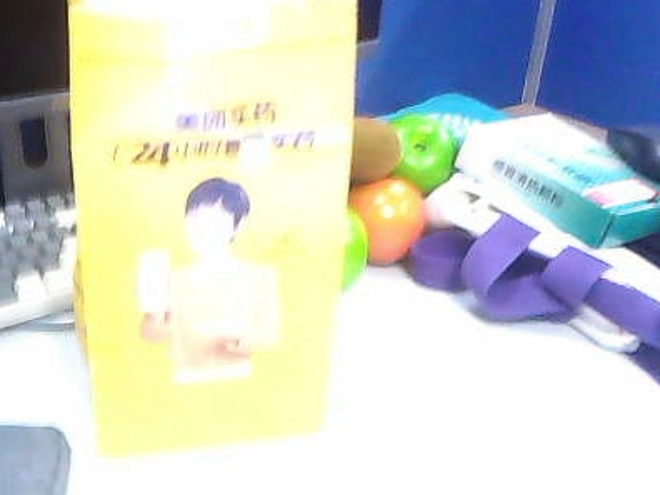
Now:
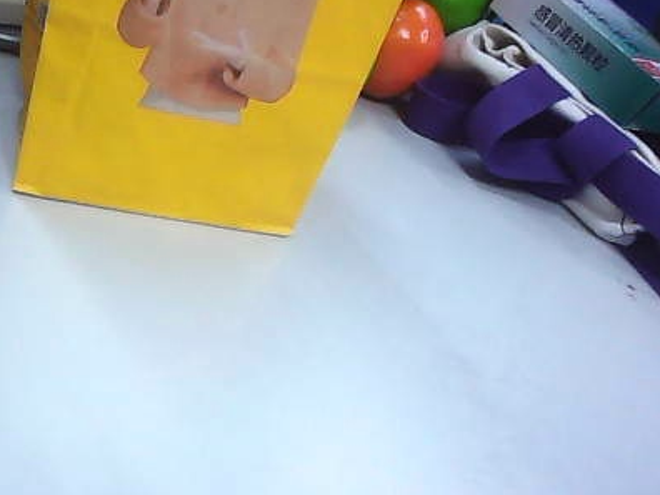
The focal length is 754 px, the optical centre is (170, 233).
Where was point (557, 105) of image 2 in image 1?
[532, 245]
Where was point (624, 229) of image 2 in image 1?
[623, 340]
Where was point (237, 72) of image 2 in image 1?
[236, 342]
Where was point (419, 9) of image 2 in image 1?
[393, 187]
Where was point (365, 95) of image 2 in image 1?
[374, 265]
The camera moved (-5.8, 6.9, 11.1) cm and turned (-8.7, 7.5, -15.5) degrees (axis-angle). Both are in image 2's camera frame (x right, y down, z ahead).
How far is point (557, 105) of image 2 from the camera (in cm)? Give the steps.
In image 1: (532, 245)
Lens distortion: small
With the camera's turn undone = (532, 245) rotated by (8.7, -7.5, 15.5) degrees = (418, 212)
Shift in x = 418 − 557 = -139 px
Pixels from centre = 418 − 170 = 248 px
Depth = (focal length × move right − pixels from centre × move ahead) / shift = (754 × (-5.8) − 248 × 11.1) / (-139) = (-4373.2 − 2752.8) / (-139) = -7126 / (-139) = 51.3 cm
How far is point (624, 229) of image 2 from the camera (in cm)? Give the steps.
In image 1: (623, 340)
Lens distortion: small
With the camera's turn undone = (623, 340) rotated by (8.7, -7.5, 15.5) degrees = (466, 318)
Shift in x = 466 − 624 = -158 px
Pixels from centre = 466 − 170 = 296 px
Depth = (focal length × move right − pixels from centre × move ahead) / shift = (754 × (-5.8) − 296 × 11.1) / (-158) = (-4373.2 − 3285.6) / (-158) = -7658.8 / (-158) = 48.5 cm
